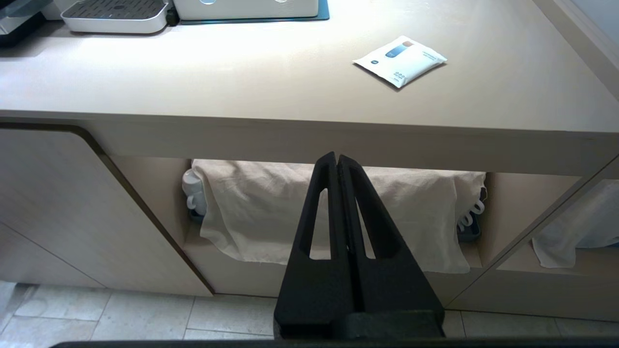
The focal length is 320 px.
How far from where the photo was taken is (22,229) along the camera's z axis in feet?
2.637

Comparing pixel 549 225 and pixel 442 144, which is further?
pixel 549 225

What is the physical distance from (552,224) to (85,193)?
1086mm

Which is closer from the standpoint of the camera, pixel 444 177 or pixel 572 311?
pixel 444 177

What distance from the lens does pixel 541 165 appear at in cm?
48.3

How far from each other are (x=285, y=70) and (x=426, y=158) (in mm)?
263

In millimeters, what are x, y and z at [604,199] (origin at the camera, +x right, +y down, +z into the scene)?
(661, 42, 714)

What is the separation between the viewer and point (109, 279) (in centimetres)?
107.1

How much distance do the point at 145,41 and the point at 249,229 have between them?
1.615 feet

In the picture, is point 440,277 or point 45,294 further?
point 45,294

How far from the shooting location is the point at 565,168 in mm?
488

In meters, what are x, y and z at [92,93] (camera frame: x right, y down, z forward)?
(-0.335, -0.134, 0.485)

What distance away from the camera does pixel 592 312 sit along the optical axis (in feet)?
3.373

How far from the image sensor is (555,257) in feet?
2.689

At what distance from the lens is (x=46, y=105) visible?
47.2 centimetres

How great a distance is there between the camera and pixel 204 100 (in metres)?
0.468

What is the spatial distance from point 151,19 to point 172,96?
0.213 m

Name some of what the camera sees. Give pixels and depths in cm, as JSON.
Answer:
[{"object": "white packet", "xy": [401, 60], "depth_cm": 51.6}]
